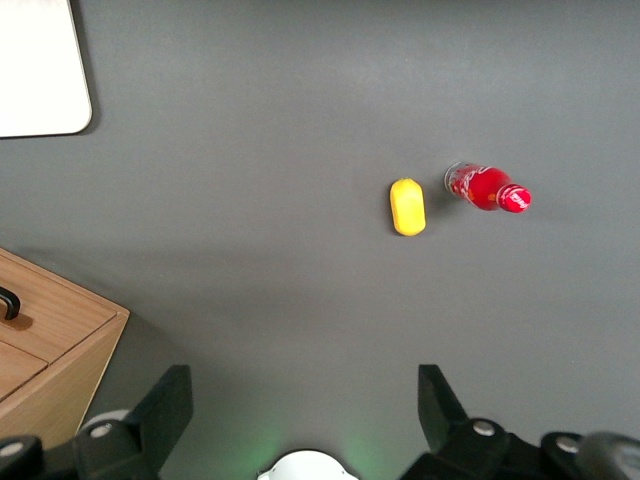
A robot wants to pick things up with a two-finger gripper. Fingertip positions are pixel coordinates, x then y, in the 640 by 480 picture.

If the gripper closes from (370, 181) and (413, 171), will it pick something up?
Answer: No

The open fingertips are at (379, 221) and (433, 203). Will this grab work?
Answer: Yes

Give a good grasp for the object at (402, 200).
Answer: [[383, 209], [426, 201]]

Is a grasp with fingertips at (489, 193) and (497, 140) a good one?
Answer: No

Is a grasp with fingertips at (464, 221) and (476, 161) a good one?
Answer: No

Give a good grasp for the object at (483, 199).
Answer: [[493, 224], [508, 165]]

